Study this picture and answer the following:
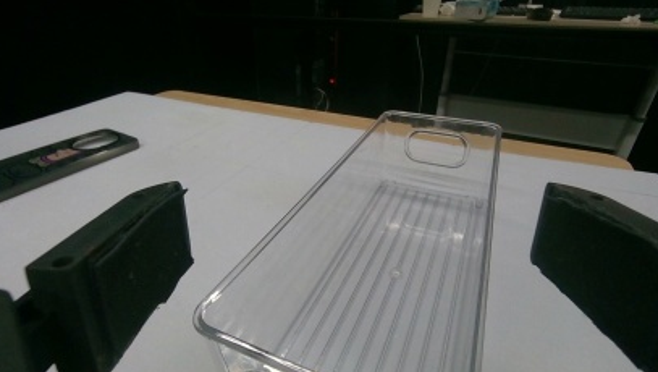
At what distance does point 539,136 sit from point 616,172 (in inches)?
56.09

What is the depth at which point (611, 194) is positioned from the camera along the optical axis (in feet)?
1.10

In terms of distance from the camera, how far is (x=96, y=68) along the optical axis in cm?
124.0

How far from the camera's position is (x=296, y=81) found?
1.77 meters

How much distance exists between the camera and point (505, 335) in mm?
204

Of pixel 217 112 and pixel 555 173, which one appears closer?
pixel 555 173

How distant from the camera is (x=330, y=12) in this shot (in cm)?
205.4

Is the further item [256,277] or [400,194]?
[400,194]

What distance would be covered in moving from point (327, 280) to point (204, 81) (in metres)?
1.61

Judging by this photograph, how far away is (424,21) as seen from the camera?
1.05m

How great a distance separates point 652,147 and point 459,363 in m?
1.91

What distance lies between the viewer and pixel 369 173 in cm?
30.5

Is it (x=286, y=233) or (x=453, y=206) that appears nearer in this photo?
(x=286, y=233)

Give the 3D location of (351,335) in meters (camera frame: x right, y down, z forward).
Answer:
(0.013, 0.087, 0.205)

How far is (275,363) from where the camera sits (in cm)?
11.6

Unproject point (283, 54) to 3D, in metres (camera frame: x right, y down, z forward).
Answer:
(-0.214, -0.625, 1.661)

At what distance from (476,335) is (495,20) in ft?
4.14

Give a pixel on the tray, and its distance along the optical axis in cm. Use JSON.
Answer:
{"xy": [377, 257], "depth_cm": 26.1}
